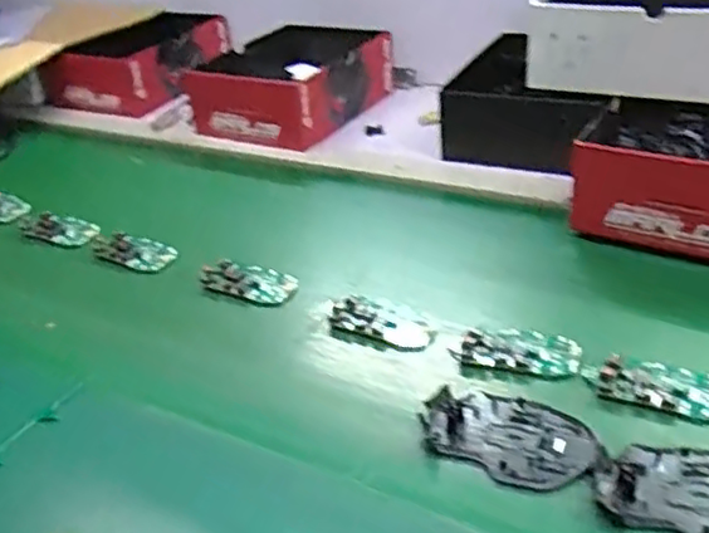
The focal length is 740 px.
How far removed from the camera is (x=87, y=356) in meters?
0.638

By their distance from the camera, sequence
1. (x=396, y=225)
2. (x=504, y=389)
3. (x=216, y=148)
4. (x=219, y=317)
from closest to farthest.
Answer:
(x=504, y=389), (x=219, y=317), (x=396, y=225), (x=216, y=148)

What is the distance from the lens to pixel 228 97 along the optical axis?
3.209 ft

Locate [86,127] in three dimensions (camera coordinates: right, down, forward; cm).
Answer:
(-37.9, -19.6, 105.1)

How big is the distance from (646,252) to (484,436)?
29.7 centimetres

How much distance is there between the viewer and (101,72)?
1.118m

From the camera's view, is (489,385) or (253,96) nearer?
(489,385)

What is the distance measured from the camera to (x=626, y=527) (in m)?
0.446

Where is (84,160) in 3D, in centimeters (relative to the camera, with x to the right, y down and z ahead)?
(-37.3, -14.7, 102.9)

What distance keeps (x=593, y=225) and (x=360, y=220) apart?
32.0cm

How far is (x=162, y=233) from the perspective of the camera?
101.6cm

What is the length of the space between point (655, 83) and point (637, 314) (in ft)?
0.756

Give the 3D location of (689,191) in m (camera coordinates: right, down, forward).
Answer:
(0.287, -0.064, 0.638)

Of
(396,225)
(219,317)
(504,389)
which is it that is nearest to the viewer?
(504,389)

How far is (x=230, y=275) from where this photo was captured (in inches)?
28.15

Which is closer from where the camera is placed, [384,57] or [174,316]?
[174,316]

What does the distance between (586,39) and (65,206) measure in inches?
27.46

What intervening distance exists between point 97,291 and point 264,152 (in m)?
0.325

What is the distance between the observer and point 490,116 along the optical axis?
878mm

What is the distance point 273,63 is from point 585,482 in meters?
0.823

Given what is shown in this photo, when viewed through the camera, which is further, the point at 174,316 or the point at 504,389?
the point at 174,316

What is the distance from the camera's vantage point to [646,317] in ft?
2.286

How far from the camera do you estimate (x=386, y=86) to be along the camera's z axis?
3.524ft
